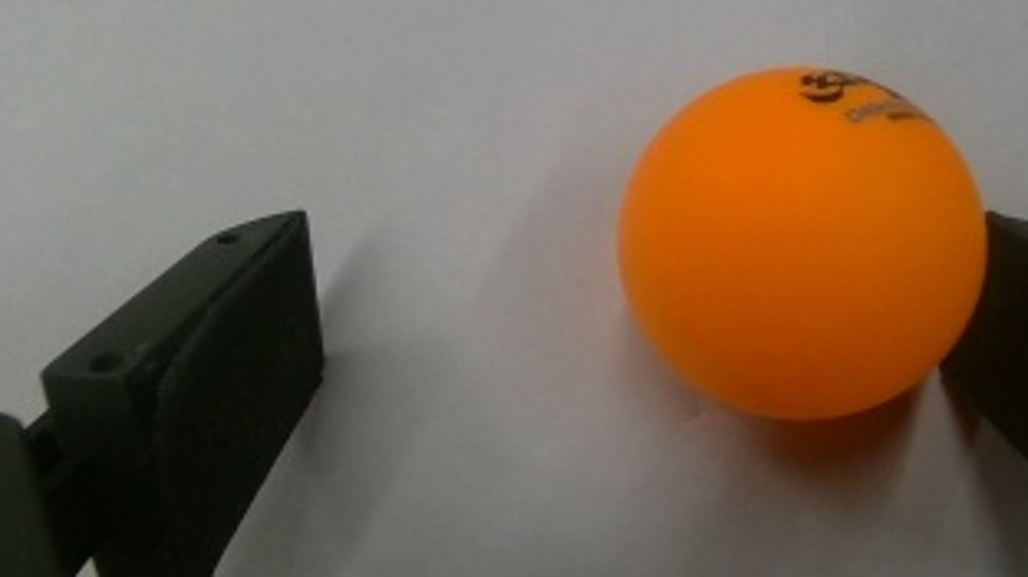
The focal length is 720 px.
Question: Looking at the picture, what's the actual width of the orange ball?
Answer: ~3.7 cm

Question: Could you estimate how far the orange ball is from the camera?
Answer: ~6.9 cm

